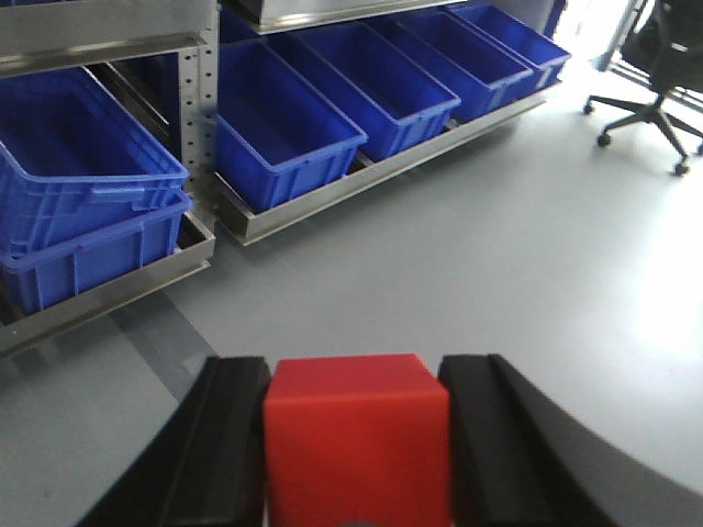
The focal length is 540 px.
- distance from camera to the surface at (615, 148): 8.8 feet
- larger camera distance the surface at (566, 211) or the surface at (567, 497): the surface at (566, 211)
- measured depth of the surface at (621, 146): 8.9 feet
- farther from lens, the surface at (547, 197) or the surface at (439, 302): the surface at (547, 197)
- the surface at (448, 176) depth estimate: 7.1 feet
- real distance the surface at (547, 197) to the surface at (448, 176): 1.3 feet
